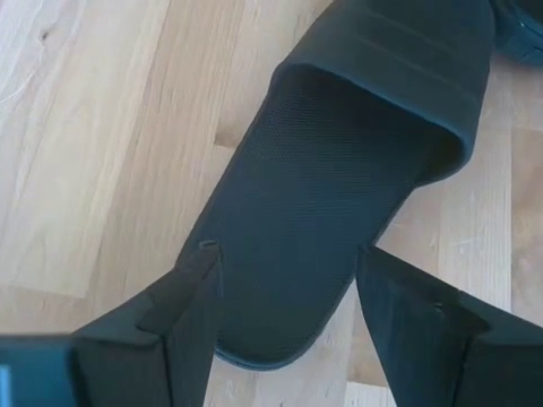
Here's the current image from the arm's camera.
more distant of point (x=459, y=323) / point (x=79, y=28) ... Point (x=79, y=28)
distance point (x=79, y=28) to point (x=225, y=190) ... 13.9 centimeters
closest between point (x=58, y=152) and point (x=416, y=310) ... Point (x=416, y=310)
